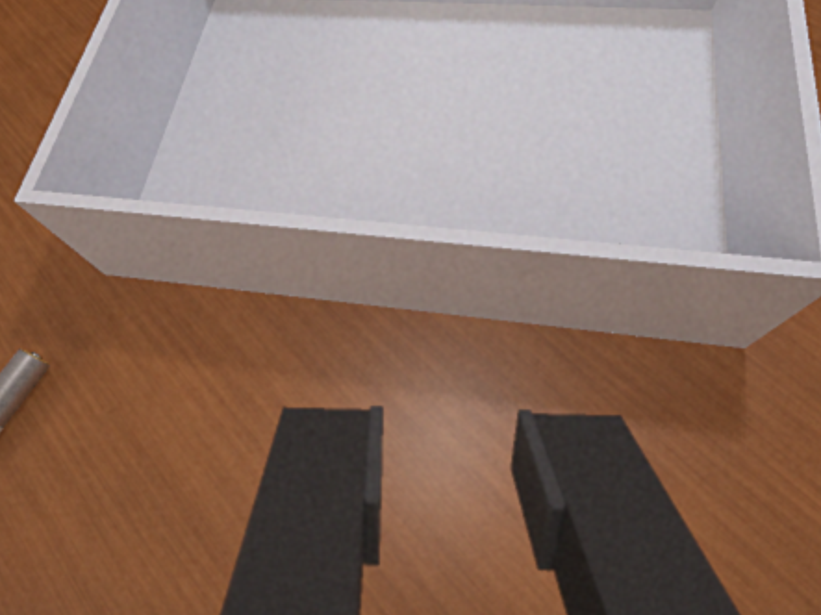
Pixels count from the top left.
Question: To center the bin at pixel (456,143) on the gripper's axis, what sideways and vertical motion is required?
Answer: 2.1cm right; 1.2cm up

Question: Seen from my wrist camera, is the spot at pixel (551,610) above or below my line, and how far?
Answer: 12.3cm down

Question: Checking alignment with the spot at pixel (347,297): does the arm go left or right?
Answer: Left

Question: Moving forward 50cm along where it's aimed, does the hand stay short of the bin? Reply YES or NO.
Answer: NO

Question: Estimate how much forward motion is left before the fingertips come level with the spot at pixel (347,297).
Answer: About 15.2cm

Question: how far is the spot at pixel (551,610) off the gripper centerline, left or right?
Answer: 4.7cm right

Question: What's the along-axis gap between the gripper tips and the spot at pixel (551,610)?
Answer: About 6.5cm

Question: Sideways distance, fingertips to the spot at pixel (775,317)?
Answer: 12.4cm right

